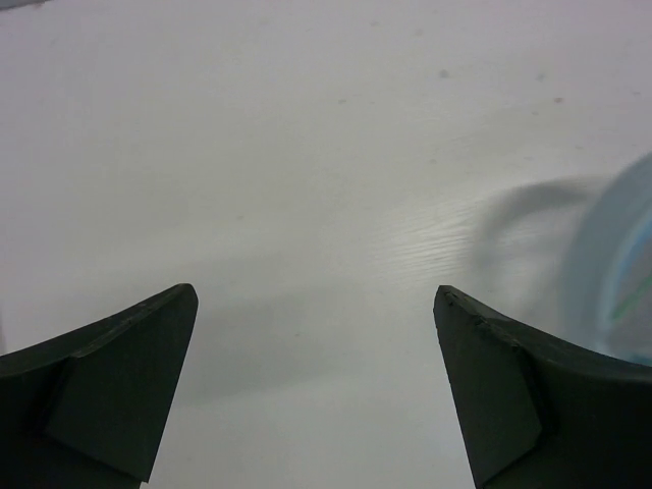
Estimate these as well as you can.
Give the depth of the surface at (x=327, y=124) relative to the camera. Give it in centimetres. 36.8
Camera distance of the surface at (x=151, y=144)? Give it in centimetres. 37.6
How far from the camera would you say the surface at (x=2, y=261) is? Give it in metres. 0.380
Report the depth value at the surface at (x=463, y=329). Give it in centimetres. 11.7
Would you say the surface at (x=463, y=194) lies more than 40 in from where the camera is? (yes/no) No
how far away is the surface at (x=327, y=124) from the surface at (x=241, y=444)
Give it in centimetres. 30.5
